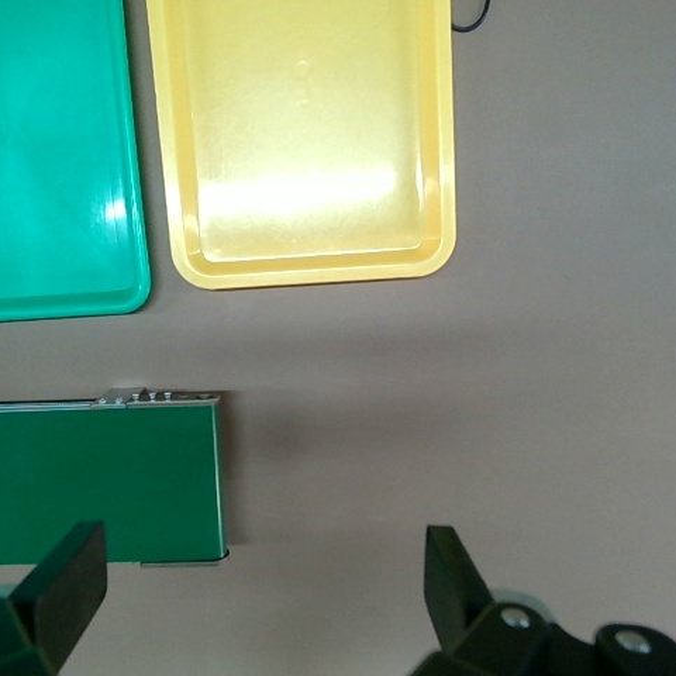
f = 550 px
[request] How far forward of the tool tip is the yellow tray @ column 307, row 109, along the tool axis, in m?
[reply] 0.378 metres
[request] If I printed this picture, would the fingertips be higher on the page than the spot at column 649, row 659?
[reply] yes
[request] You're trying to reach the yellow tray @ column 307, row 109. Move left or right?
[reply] right
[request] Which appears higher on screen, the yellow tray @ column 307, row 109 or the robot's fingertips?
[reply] the yellow tray @ column 307, row 109
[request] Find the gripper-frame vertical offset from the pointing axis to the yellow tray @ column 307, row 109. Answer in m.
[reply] 0.236 metres up
